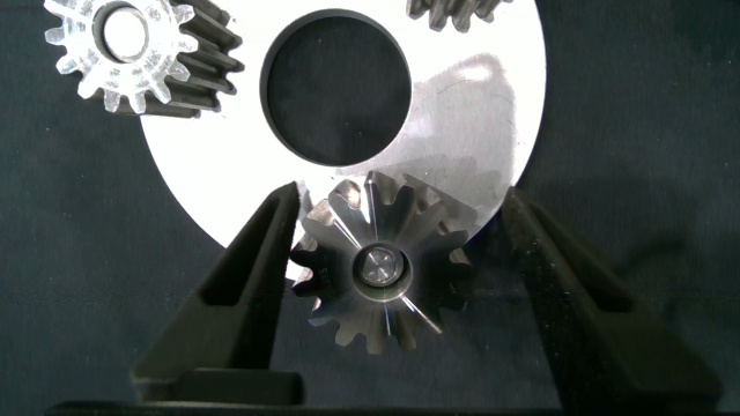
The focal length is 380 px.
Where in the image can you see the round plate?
[486,104]

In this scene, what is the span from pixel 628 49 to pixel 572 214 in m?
0.059

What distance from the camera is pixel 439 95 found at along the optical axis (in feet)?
0.408

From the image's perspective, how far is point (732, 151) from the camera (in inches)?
5.18

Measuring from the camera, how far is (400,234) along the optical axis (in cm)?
10.2

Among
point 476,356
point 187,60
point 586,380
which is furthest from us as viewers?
point 476,356

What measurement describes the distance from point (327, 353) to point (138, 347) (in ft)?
0.260

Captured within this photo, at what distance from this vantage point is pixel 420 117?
126 millimetres

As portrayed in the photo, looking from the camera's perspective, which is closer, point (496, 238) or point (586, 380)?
point (586, 380)

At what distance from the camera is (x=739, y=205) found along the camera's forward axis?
135 mm

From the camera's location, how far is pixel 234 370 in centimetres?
6.4

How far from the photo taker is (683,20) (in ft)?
0.408

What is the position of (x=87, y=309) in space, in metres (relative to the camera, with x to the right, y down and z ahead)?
(-0.116, 0.042, 0.153)

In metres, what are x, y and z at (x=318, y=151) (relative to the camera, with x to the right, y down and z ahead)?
(-0.018, -0.020, 0.134)

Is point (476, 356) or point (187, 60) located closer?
point (187, 60)

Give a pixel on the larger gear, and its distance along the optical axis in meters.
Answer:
[379, 268], 0.105 meters

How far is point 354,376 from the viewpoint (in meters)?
0.154

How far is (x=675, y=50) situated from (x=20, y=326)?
10.71 inches

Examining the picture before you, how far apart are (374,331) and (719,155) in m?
0.137
